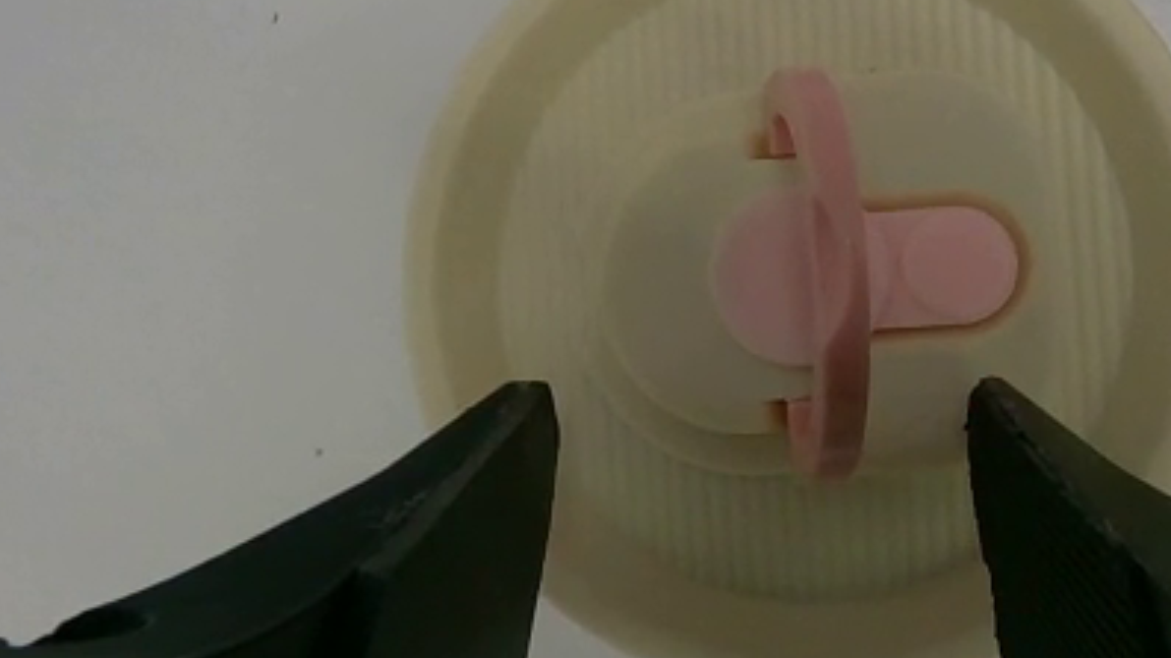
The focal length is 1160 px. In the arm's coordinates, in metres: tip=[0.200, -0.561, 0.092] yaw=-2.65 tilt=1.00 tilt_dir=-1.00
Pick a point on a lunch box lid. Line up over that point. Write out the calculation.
Lunch box lid: at (529, 205)
Where the gripper would land: (760, 409)
Error right in the picture ≈ -0.033 m
Error up in the picture ≈ 0.029 m
Picture right, in the arm's axes = (cos(yaw), sin(yaw)) = (cos(-2.65), sin(-2.65)) = (-0.882, -0.472)
Picture up, in the arm's axes = (-sin(yaw), cos(yaw)) = (0.472, -0.882)
Move = error right × picture right + error up × picture up = -0.033 × (-0.882, -0.472) + 0.029 × (0.472, -0.882) = (0.043, -0.010) m
Target = tip + move = (0.200, -0.561) + (0.043, -0.010) = (0.243, -0.571) m
Length of the move = √(0.043² + (-0.010)²) = 0.044 m
Lined up to begin with (within 0.02 m)? 0.044 ≥ 0.02, so no
